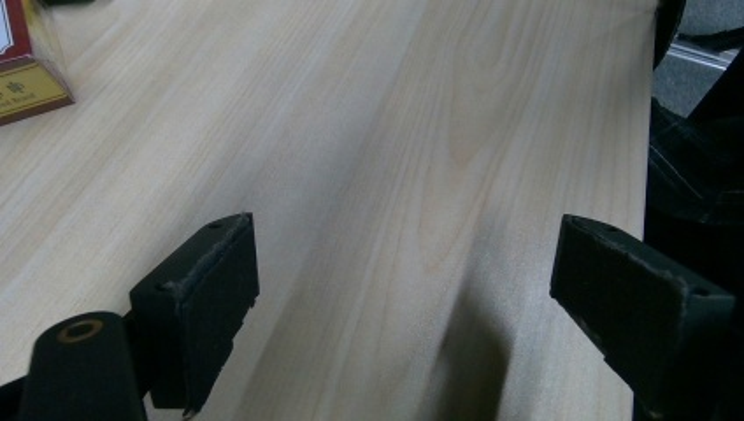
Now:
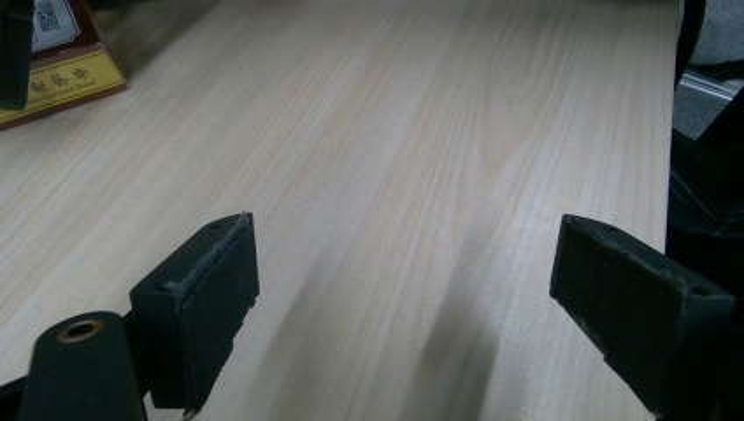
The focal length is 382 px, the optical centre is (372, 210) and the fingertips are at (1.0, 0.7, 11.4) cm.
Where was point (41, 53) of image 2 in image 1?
out of view
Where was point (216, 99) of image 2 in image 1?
[169, 104]
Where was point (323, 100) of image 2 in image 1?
[282, 99]
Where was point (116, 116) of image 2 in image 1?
[63, 128]
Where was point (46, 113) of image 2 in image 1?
out of view
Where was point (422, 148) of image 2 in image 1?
[385, 145]
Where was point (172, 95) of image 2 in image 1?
[123, 102]
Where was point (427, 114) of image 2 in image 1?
[391, 109]
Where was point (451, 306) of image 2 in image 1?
[425, 311]
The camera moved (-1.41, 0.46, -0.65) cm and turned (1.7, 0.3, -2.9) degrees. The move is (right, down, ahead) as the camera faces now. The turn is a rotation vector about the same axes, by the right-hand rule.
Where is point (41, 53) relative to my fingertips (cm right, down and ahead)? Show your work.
Same point in image 1: out of view, so can't triangulate
Depth ≈ 12.9 cm
Right of the camera ≈ -11.3 cm
Down from the camera ≈ -5.4 cm
Offset = (right, down, depth) − fingertips = (-11.3, -5.4, 12.9) − (1.0, 0.7, 11.4) = (-12.3, -6.1, 1.5) cm
Between the fingers? no
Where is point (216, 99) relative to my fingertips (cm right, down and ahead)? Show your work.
Same point in image 1: (169, 104)
Lens distortion: small
Corrected for the turn = (169, 104) rotated by (-1.7, -0.3, 2.9) degrees = (173, 106)
Parallax in x = 173 − 216 = -43 px
Pixels from centre = 173 − 372 = -199 px
Depth = (focal length × move right − pixels from centre × move ahead) / parallax = (382 × (-1.41) − (-199) × (-0.65)) / (-43) = (-538.62 − 129.35) / (-43) = -667.97 / (-43) = 15.5 cm
Right of the camera = (x − centre x) × depth / focal length = (216 − 372) × 15.5 / 382 = -6.3 cm
Down from the camera = (y − centre y) × depth / focal length = (99 − 210) × 15.5 / 382 = -4.5 cm
Offset = (right, down, depth) − fingertips = (-6.3, -4.5, 15.5) − (1.0, 0.7, 11.4) = (-7.3, -5.2, 4.1) cm
Between the fingers? no
